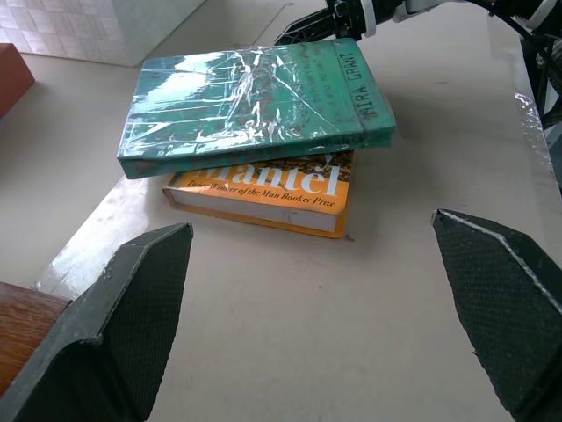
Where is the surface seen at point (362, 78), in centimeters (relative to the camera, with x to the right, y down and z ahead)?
(7.6, -12.5, 32.3)

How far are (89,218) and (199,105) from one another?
138 millimetres

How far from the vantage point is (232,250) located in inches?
10.71

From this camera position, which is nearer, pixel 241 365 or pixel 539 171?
pixel 241 365

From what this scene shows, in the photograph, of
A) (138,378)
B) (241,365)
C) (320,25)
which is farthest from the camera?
(320,25)

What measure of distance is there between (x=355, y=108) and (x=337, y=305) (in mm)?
164

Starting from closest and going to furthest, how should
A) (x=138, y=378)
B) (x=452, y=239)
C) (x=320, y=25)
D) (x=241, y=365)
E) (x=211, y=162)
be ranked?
(x=138, y=378), (x=452, y=239), (x=241, y=365), (x=211, y=162), (x=320, y=25)

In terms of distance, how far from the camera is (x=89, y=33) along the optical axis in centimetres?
45.4

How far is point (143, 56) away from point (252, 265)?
0.37 metres

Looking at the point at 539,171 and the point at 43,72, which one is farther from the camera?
the point at 43,72

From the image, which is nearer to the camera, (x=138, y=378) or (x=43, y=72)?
(x=138, y=378)

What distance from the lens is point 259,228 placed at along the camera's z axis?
286mm

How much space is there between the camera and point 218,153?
0.905 feet

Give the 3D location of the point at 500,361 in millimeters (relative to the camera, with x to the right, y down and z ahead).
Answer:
(45, 31, 71)

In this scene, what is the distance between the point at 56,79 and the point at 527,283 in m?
0.55

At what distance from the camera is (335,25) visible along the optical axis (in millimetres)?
369

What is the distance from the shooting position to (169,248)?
0.279ft

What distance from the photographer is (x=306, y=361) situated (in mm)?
221

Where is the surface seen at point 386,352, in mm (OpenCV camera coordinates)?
(69, 91, 224)

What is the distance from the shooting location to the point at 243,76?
338mm

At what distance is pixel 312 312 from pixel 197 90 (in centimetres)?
22.9

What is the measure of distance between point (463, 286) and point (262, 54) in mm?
338

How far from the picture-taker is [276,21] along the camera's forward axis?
0.54 metres
